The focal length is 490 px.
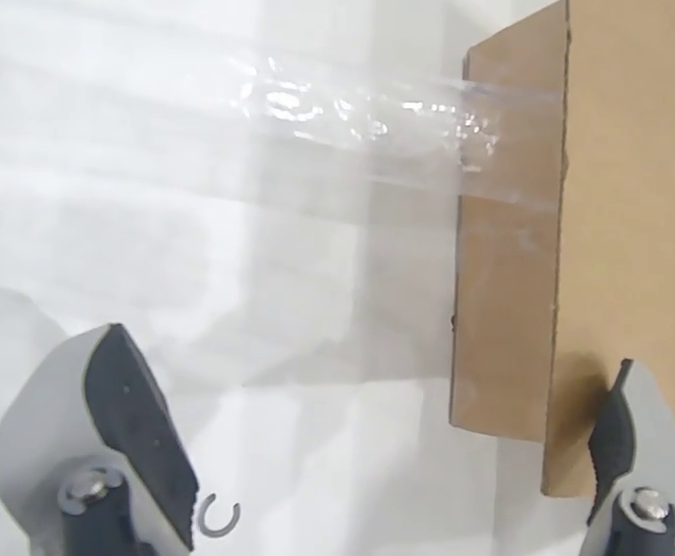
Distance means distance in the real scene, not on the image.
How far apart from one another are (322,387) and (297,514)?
2.38 inches

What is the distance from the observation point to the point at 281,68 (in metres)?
0.237

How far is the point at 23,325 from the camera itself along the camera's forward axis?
165 millimetres

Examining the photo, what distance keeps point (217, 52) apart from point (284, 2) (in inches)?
1.87

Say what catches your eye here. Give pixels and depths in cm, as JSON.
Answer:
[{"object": "small C-shaped metal clip", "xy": [217, 514], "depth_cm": 19.4}]

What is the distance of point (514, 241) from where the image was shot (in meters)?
0.257

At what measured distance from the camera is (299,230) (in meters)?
0.234

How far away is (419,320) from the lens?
0.275 meters

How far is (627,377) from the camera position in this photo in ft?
0.345

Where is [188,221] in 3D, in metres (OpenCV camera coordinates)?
(-0.059, -0.022, 0.203)

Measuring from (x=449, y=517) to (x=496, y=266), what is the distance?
0.153m

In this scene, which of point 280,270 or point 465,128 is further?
point 465,128

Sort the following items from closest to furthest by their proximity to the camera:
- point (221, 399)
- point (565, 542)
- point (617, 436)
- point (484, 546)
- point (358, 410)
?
1. point (617, 436)
2. point (221, 399)
3. point (358, 410)
4. point (484, 546)
5. point (565, 542)

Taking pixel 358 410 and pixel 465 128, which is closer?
pixel 358 410

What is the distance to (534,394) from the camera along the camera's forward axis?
9.18 inches

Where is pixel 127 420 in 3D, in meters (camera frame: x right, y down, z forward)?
(-0.041, 0.027, 0.094)

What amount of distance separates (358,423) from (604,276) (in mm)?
148

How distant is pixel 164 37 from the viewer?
0.675ft
